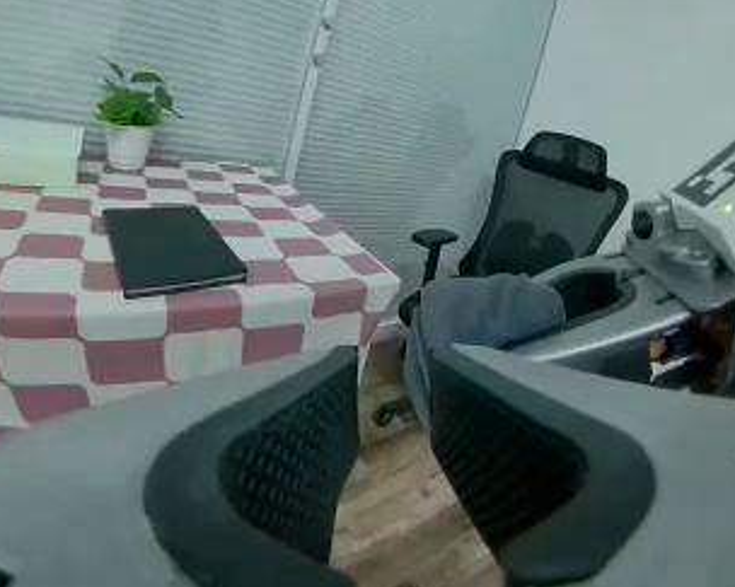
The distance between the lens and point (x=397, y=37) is 38 inches.
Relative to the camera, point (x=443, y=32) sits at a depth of 40 inches.
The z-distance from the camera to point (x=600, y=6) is 43 inches.
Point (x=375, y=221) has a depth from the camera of 53 inches.
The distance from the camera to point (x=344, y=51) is 35 inches.
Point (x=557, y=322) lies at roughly 7 inches from the camera.
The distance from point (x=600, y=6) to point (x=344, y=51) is 51 inches.
